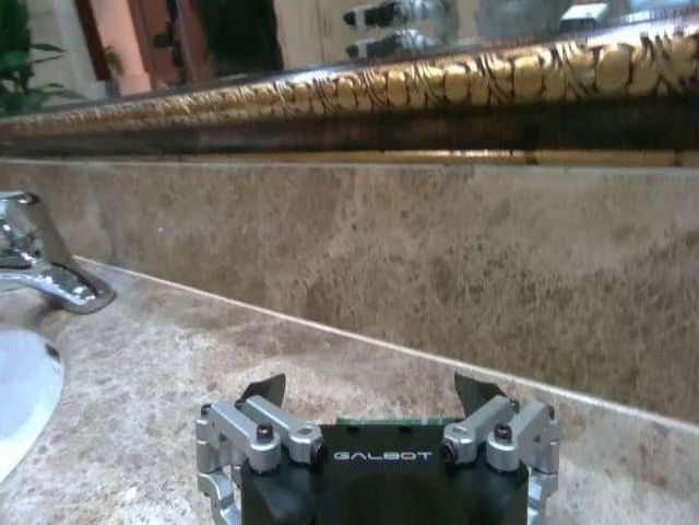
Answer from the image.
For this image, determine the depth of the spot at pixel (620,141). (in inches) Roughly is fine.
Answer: roughly 8 in
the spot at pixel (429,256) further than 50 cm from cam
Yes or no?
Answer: no
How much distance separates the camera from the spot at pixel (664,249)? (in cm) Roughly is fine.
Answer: roughly 20 cm
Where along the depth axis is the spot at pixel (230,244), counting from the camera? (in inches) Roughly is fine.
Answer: roughly 15 in
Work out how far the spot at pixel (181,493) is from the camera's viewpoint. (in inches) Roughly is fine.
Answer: roughly 9 in
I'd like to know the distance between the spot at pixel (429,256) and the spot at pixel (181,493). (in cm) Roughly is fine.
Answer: roughly 22 cm
